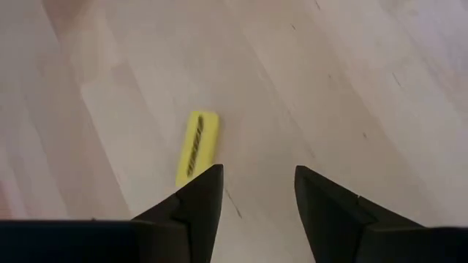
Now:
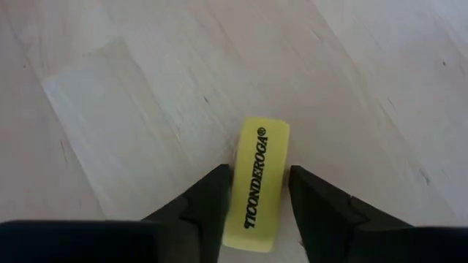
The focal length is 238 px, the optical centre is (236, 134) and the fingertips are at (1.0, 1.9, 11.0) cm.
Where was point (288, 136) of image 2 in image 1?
[218, 123]
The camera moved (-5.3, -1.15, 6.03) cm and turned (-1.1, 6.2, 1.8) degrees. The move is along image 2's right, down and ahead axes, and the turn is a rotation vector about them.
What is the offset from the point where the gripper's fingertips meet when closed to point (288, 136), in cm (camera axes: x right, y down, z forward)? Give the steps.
In image 1: (218, 123)
Lens distortion: small
Without the rotation = (218, 123) rotated by (1.1, -6.2, -1.8) degrees = (191, 119)
Shift in x = 191 - 288 = -97 px
Pixels from centre = 191 - 236 = -45 px
Depth = (focal length · move right - pixels from centre · move ahead) / shift = (238 · (-5.3) - (-45) · 6.03) / (-97) = (-1261.4 - (-271.35)) / (-97) = -990.05 / (-97) = 10.2 cm
Right of the camera = (x - centre x) · depth / focal length = (288 - 236) · 10.2 / 238 = 2.2 cm
Down from the camera = (y - centre y) · depth / focal length = (136 - 134) · 10.2 / 238 = 0.1 cm
Offset = (right, down, depth) - fingertips = (2.2, 0.1, 10.2) - (1.0, 1.9, 11.0) = (1.2, -1.8, -0.8) cm
Would closing now pinch that exact spot? no
